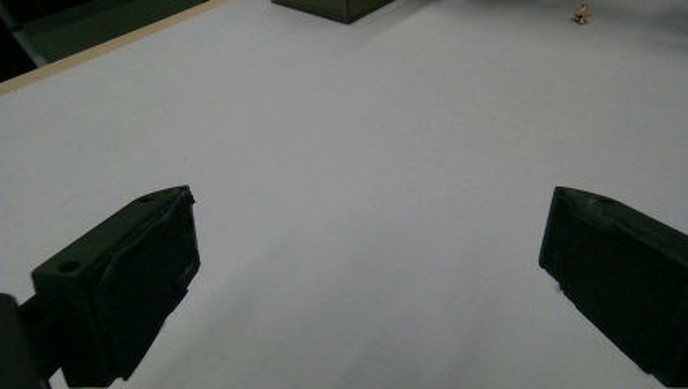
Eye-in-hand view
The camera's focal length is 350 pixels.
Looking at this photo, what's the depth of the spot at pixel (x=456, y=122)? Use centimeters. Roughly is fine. 24 cm.
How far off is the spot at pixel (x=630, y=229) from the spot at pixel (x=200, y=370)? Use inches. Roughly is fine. 6 in.
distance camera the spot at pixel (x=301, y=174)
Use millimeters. 215 mm.
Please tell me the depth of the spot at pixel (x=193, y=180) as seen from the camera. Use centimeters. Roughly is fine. 22 cm.
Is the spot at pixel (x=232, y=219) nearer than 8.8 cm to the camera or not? Nope.
